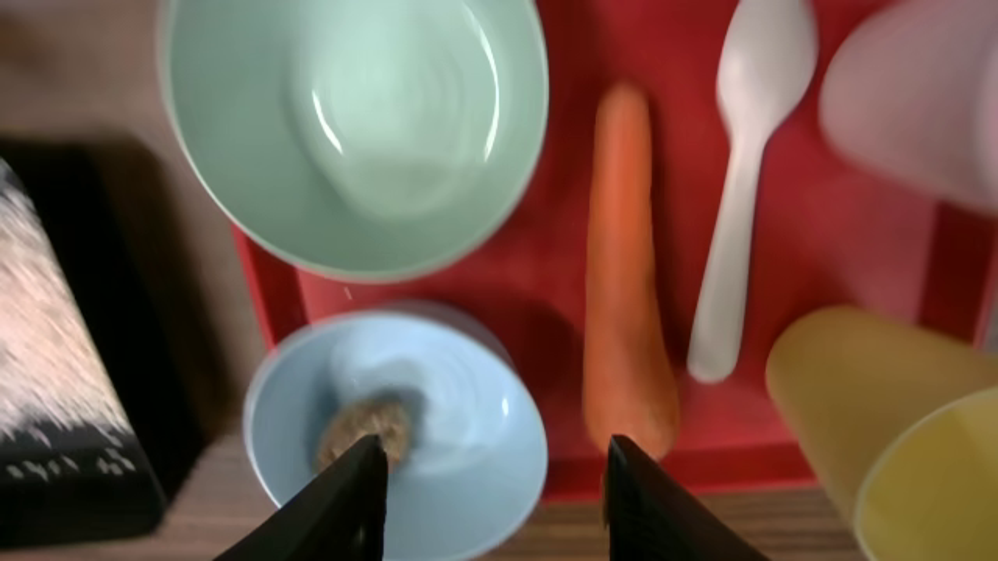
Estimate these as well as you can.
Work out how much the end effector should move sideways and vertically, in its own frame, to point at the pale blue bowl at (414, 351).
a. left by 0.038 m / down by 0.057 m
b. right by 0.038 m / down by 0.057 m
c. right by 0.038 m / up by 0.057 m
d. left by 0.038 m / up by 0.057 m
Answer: a
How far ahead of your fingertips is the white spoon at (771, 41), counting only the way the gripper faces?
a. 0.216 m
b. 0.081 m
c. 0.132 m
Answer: c
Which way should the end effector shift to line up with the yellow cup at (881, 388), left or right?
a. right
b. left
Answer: a
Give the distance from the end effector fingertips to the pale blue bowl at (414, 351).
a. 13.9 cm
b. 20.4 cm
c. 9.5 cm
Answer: a
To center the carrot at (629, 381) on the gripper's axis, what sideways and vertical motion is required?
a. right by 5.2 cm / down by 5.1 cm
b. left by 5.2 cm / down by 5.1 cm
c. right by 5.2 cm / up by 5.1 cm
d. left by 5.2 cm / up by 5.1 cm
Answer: a
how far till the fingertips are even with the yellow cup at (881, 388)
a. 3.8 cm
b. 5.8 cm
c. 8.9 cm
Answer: b
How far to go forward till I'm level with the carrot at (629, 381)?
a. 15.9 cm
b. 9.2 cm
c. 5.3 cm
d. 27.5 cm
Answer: b
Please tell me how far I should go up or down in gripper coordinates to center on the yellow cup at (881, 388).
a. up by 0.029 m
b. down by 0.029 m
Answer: b
